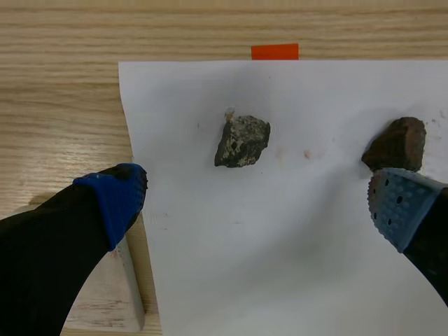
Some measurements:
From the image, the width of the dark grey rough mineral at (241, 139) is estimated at 0.8 in.
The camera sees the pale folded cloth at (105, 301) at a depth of 7.1 in.
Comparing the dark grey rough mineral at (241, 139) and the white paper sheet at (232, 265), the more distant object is the white paper sheet.
